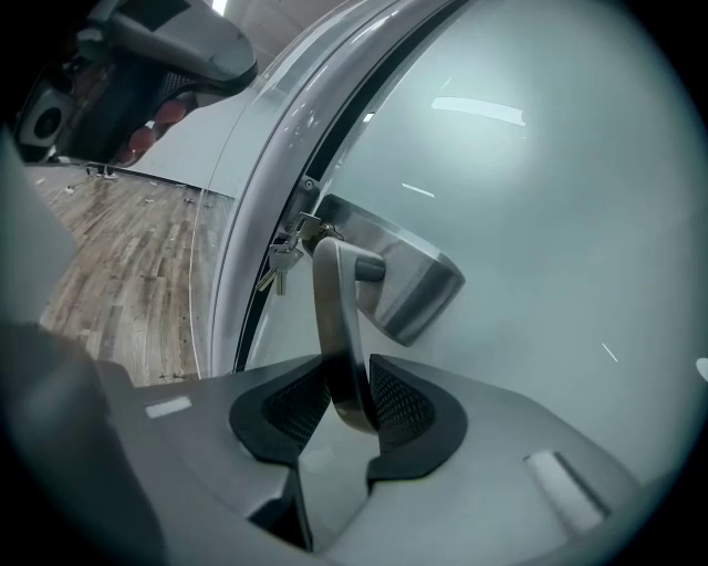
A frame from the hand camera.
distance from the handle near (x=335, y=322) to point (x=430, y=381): 6.0 cm.
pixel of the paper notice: No paper notice in this image.
